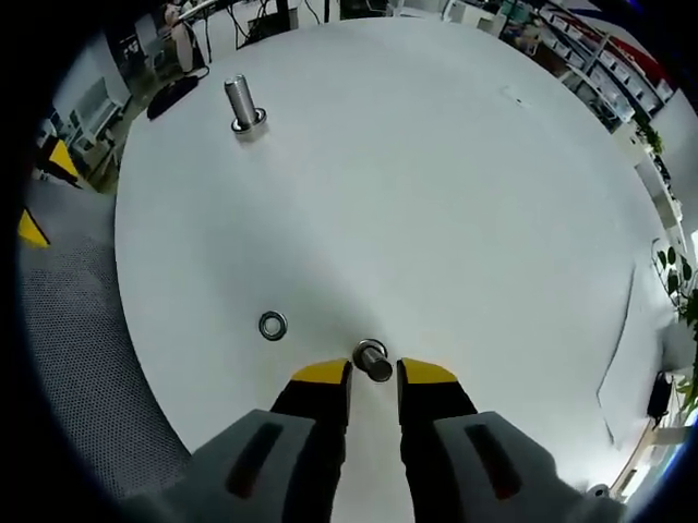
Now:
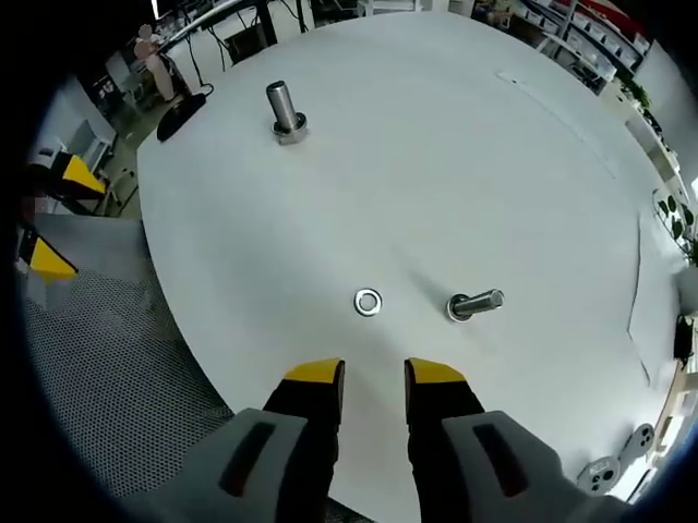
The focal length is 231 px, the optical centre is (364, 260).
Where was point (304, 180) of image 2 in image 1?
[247, 180]
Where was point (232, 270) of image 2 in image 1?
[168, 262]
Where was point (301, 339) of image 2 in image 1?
[210, 343]
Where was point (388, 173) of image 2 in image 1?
[331, 182]
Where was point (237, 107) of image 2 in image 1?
[219, 94]
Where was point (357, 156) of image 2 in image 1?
[305, 159]
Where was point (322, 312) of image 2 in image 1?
[230, 321]
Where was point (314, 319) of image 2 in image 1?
[223, 327]
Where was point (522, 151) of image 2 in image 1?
[507, 175]
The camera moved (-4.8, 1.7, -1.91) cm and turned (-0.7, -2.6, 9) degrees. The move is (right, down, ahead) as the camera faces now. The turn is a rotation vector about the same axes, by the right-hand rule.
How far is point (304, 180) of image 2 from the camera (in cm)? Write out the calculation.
Match in image 1: (247, 180)
Lens distortion: too large to triangulate
Depth ≈ 19.2 cm
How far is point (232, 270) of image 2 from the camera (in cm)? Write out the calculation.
Match in image 1: (168, 262)
Lens distortion: too large to triangulate
Depth ≈ 17.0 cm
